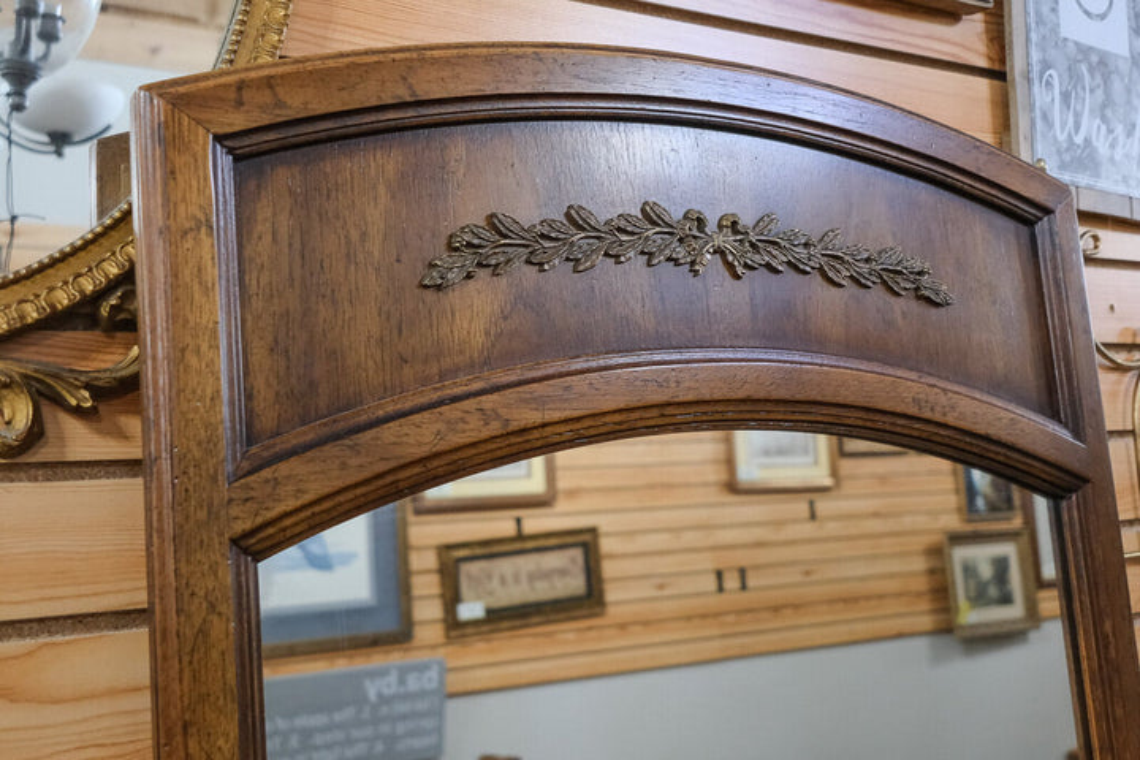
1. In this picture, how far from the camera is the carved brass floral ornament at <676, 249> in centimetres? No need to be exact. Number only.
106
